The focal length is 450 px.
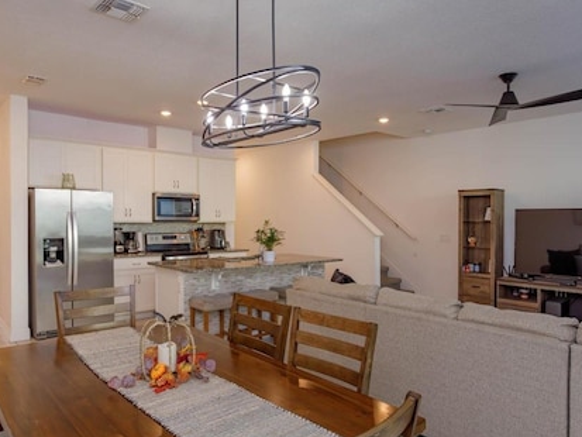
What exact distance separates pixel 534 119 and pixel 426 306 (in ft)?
15.3

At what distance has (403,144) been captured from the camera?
25.2 feet

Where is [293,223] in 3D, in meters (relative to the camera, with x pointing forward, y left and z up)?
(7.70, -0.04, -0.10)

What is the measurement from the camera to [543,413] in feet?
7.08

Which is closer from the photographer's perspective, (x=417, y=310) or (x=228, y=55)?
(x=417, y=310)

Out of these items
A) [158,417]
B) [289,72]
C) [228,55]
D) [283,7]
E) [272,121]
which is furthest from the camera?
[228,55]

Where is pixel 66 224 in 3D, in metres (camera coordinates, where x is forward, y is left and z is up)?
(5.02, 2.56, -0.08)

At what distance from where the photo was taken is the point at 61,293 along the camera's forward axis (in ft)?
8.08

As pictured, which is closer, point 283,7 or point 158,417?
point 158,417

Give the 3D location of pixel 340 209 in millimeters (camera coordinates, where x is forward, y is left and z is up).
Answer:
(6928, -751, 130)

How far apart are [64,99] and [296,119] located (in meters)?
3.97

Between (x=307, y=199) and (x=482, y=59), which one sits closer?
(x=482, y=59)

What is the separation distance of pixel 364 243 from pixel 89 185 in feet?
12.7

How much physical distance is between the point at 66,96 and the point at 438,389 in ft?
15.4

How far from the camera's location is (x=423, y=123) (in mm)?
6392

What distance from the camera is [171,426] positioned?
4.46 feet

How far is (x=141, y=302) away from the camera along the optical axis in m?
5.94

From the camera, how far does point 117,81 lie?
4.35 m

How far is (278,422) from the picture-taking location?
1.40m

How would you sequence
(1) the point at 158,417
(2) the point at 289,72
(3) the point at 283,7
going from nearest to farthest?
(1) the point at 158,417, (2) the point at 289,72, (3) the point at 283,7

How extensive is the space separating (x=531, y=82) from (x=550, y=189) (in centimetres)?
208

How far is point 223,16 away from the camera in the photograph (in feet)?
9.85

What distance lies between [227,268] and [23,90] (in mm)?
2824
